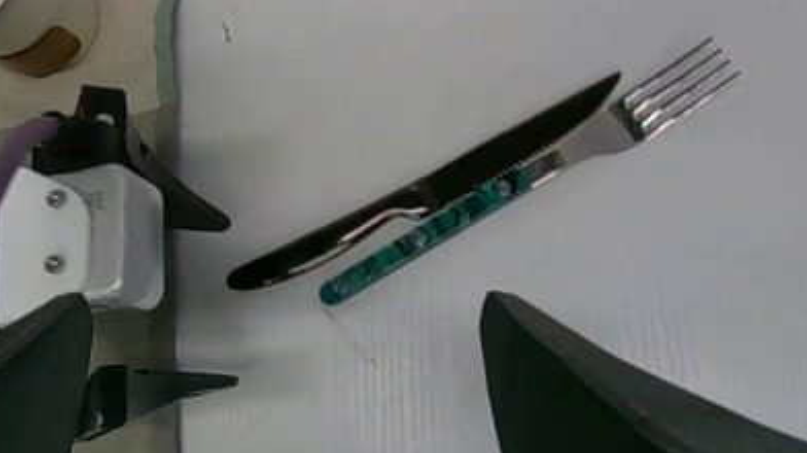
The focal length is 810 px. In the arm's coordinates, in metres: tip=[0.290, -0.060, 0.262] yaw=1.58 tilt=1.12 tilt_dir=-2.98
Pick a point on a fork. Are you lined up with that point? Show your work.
Fork: at (696, 75)
Where the gripper would land if it went straight down: (439, 362)
Offset right in the image ~ 0.123 m
Offset up in the image ~ 0.129 m
Image right, in the arm's axes = (cos(yaw), sin(yaw)) = (cos(1.58), sin(1.58)) = (-0.009, 1.000)
Image up, in the arm's axes = (-sin(yaw), cos(yaw)) = (-1.000, -0.009)
Move = offset right * image right + offset up * image up = 0.123 * (-0.009, 1.000) + 0.129 * (-1.000, -0.009) = (-0.130, 0.122) m
New position = tip + move = (0.290, -0.060) + (-0.130, 0.122) = (0.160, 0.062) m
Length of the move = sqrt((-0.130)**2 + 0.122**2) = 0.178 m
Lined up (within 0.02 m)? 0.178 >= 0.02, so no
